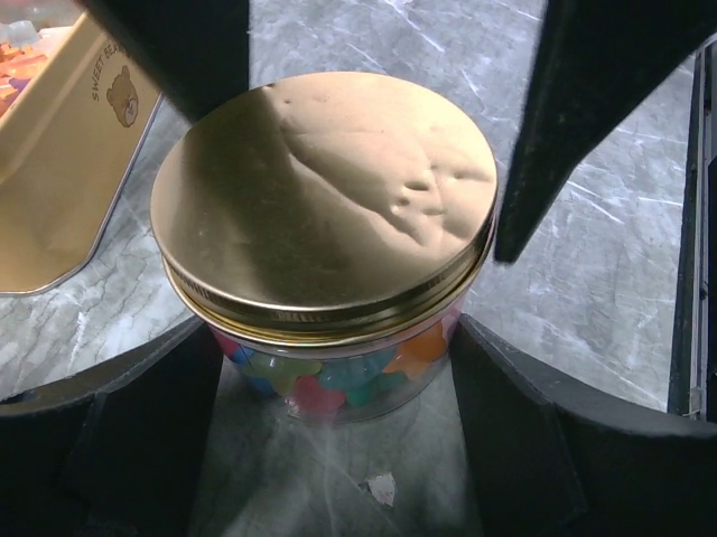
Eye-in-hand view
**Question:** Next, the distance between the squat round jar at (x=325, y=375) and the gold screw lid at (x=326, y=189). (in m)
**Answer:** 0.042 m

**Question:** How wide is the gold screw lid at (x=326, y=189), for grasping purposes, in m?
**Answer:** 0.075 m

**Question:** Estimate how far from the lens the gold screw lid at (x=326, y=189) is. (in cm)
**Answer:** 9.7 cm

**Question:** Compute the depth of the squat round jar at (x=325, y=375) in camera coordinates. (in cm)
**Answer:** 10.2 cm

